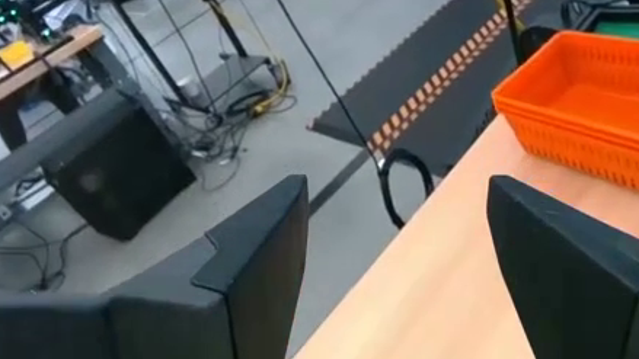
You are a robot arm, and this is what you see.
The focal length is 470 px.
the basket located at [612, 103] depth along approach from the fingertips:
32.3 cm
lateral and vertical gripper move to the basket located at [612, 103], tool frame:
22.9 cm right and 8.0 cm down
